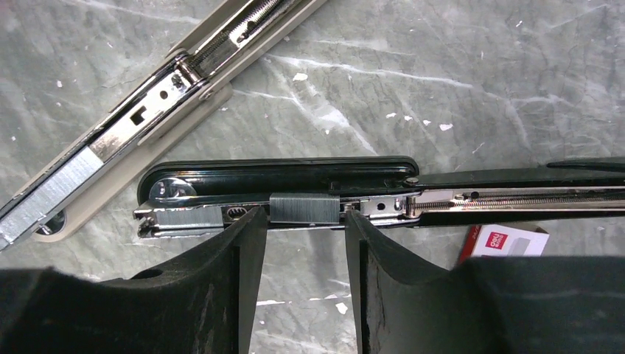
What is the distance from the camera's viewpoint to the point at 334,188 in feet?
0.53

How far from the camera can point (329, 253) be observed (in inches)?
7.72

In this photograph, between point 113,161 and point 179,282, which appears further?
point 113,161

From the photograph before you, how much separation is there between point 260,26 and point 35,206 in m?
0.14

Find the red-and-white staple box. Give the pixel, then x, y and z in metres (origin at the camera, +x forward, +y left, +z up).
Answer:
[505, 240], at (0.179, -0.105, -0.036)

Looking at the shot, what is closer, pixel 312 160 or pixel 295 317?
pixel 312 160

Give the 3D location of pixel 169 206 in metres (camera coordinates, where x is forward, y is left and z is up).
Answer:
(0.160, 0.075, -0.015)

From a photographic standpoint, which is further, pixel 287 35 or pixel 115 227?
pixel 115 227

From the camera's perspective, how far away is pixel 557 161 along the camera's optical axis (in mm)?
174

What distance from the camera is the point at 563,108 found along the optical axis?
16.9cm

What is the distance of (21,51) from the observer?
16.7cm

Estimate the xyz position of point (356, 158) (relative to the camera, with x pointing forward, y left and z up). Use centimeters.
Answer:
(17.6, -2.1, 0.9)

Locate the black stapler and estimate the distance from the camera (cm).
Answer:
(295, 175), 17.3 cm

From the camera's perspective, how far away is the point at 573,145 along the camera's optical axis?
0.17 meters

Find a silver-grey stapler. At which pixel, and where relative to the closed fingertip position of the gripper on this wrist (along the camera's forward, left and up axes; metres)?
(147,110), offset (-0.001, 0.074, 0.049)

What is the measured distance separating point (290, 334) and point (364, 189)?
121 mm

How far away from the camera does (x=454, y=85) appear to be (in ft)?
0.55

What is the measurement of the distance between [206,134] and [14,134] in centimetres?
11.1

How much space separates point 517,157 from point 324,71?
0.384 ft

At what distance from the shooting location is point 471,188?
155 millimetres
